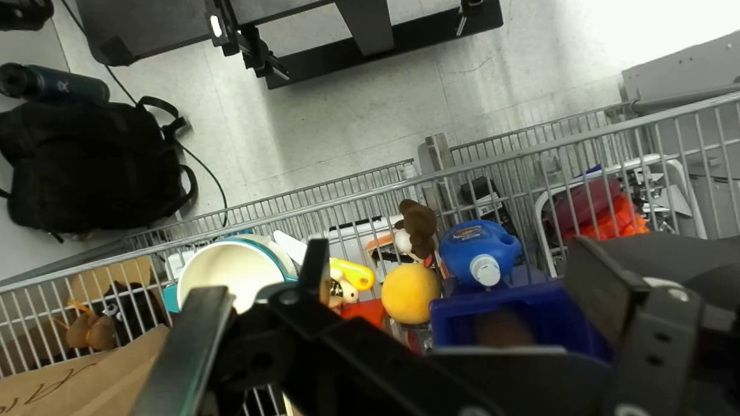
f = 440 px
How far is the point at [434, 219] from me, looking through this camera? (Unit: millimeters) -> Approximately 466 millimeters.
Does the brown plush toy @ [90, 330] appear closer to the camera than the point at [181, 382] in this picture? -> no
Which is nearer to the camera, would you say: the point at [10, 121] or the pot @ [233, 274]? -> Closer: the pot @ [233, 274]
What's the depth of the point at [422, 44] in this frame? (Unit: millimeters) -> Around 1061 millimeters.
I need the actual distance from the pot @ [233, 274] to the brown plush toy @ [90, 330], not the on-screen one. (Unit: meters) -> I'd say 0.202 meters.
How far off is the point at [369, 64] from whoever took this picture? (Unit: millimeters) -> 1175 millimeters, roughly.
